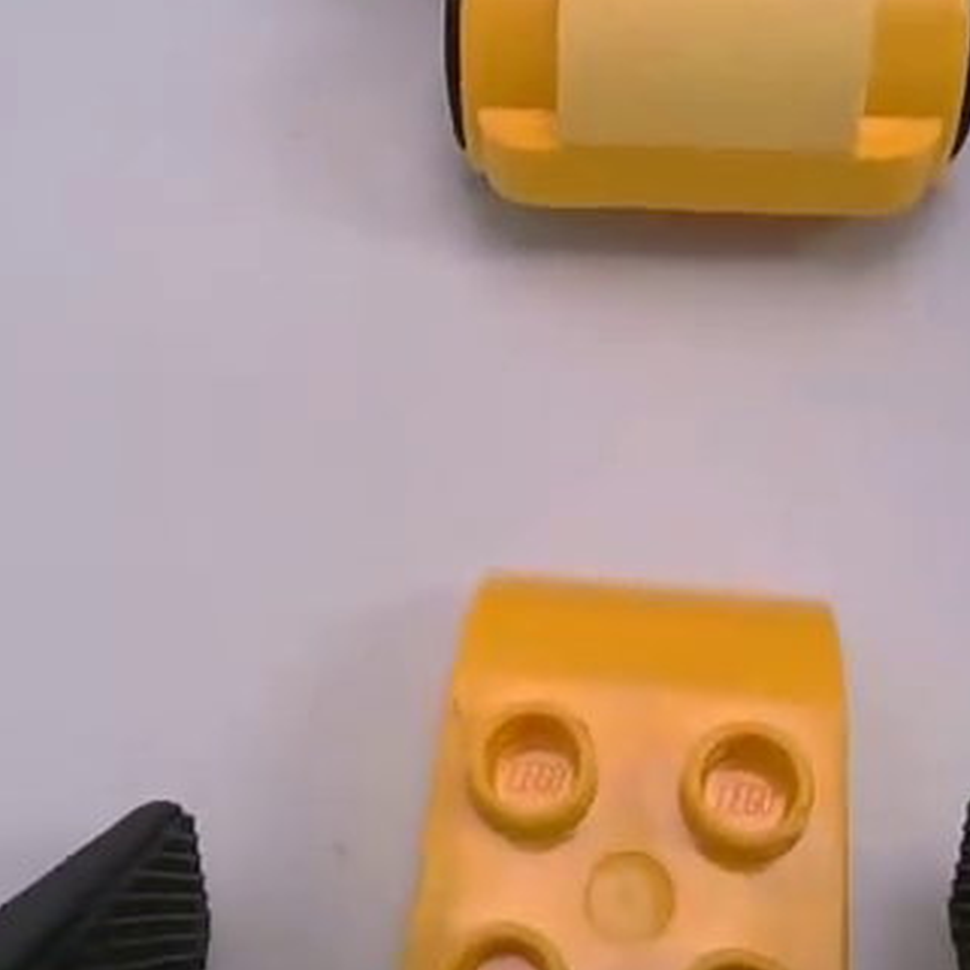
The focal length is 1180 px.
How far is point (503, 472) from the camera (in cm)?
12.8
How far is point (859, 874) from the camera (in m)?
0.105
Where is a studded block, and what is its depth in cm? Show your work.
Location: (633, 908)
Opposite edges: (424, 861), (847, 861)
Apparent span = 847 - 424 = 423 px
Actual span ~ 3.0 cm
Depth = focal length * actual span / apparent span = 1180 * 3.0 / 423 = 8.4 cm
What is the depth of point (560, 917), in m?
0.082
